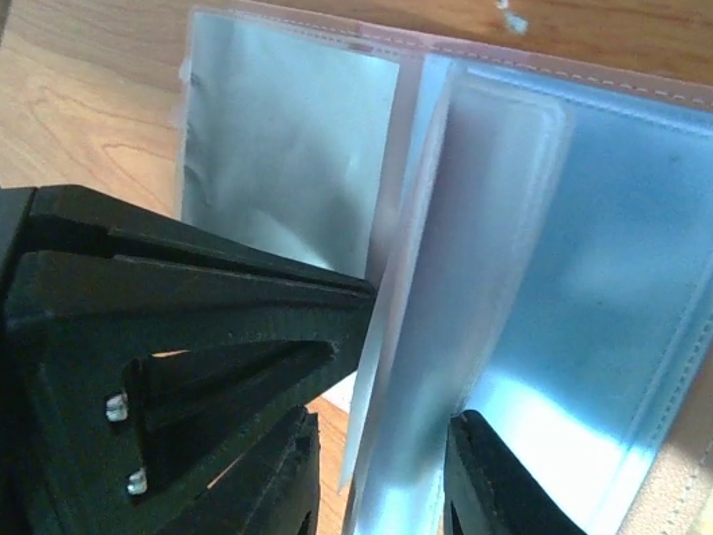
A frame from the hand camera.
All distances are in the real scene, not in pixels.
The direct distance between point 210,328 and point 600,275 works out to 7.6 centimeters.
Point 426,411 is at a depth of 10.1 centimeters.
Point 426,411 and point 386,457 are 1.3 centimeters apart.
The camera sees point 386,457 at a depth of 10.5 centimeters.
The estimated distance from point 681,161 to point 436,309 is 5.1 centimeters.
